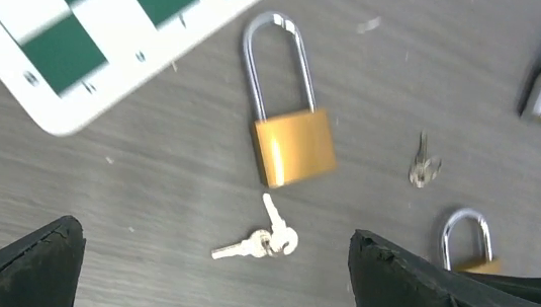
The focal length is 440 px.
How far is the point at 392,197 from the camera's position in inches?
14.24

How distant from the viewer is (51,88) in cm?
24.7

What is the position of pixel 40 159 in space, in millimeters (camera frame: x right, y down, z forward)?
(-135, 3, 244)

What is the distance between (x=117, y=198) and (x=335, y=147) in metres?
0.16

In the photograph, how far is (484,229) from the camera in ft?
1.32

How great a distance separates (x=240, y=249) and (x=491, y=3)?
31.3cm

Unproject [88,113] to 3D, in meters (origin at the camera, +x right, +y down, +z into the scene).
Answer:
(-0.110, -0.024, 0.256)

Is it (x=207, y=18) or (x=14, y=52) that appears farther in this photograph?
(x=207, y=18)

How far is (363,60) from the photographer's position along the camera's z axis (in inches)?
13.76

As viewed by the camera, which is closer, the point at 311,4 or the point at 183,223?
the point at 183,223

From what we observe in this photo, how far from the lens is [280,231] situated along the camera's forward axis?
0.31 meters

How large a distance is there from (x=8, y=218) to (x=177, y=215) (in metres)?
0.10

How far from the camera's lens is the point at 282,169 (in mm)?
299

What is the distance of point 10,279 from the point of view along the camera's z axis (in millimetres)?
90

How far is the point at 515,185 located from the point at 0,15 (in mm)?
437

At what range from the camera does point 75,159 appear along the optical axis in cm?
25.3

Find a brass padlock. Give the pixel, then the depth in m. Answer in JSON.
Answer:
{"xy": [291, 143], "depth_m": 0.302}

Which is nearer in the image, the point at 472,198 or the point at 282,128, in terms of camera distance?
the point at 282,128
